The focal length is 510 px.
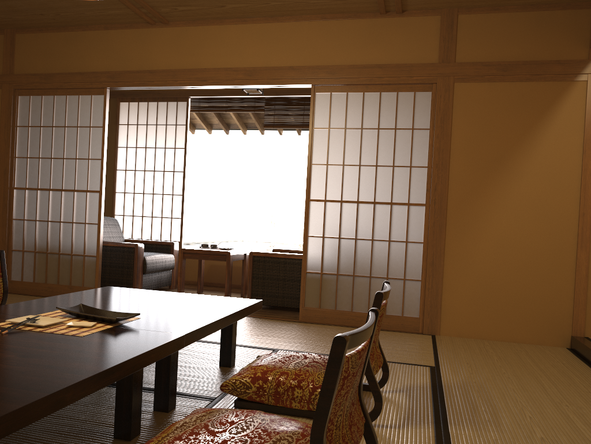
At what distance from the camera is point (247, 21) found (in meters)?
4.29

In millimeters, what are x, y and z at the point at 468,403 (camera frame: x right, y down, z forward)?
(813, 803, 2398)

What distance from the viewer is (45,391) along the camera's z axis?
4.14 feet

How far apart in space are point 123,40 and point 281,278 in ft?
8.40

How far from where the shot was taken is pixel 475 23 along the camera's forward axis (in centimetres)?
387

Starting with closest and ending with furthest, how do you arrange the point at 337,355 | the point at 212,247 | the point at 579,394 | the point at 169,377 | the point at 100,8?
1. the point at 337,355
2. the point at 169,377
3. the point at 579,394
4. the point at 100,8
5. the point at 212,247

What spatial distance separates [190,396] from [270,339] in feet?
4.09

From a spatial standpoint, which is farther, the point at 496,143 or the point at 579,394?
the point at 496,143

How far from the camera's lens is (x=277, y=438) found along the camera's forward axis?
4.98ft

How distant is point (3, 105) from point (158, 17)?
1824mm

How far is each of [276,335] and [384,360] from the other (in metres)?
1.29

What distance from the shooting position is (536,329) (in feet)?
12.4

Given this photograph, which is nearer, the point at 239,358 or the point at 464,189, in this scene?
the point at 239,358

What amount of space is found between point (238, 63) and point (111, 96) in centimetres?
286

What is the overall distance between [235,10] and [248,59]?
385mm

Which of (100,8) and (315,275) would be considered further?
(315,275)

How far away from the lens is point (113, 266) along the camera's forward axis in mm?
5002

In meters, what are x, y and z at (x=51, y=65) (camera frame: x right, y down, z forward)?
(-2.27, -1.55, 4.76)

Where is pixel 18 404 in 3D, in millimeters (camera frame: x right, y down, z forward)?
(-631, 392, 1168)

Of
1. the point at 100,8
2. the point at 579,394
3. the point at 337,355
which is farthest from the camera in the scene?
the point at 100,8

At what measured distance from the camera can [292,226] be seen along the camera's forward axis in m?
12.2

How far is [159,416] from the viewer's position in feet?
6.74

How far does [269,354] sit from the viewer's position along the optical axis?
2.56m
